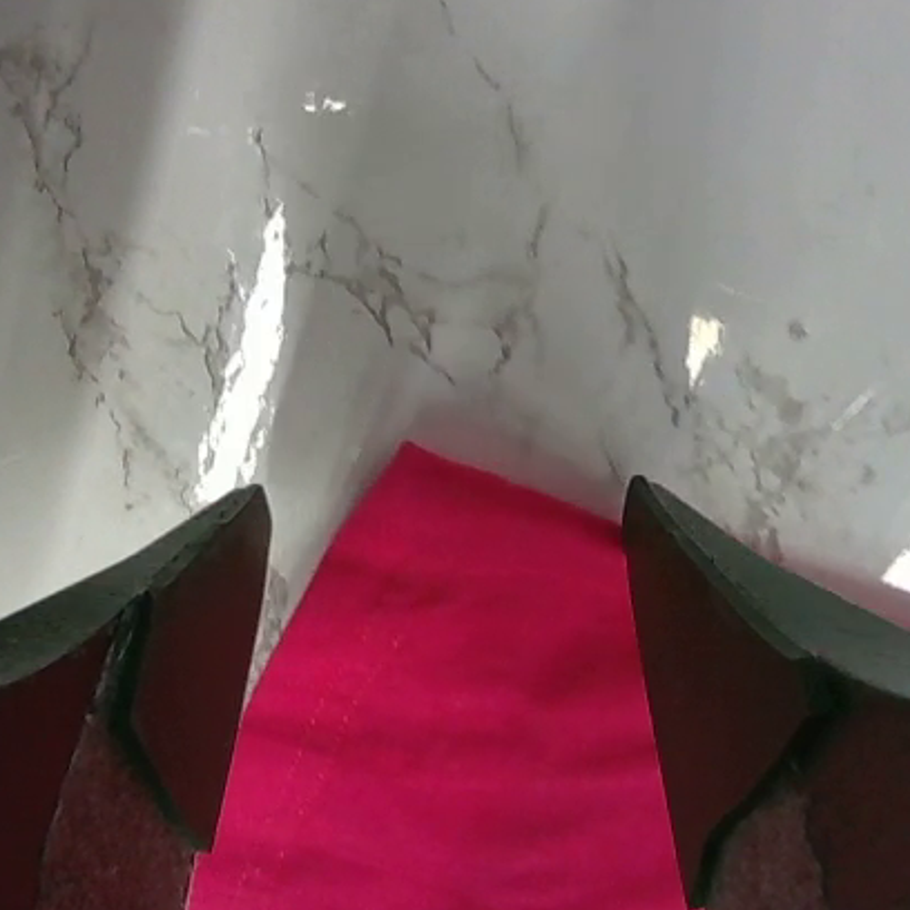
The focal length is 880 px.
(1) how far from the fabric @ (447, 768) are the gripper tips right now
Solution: 6.7 centimetres
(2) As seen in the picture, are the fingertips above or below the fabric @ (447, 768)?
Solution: above
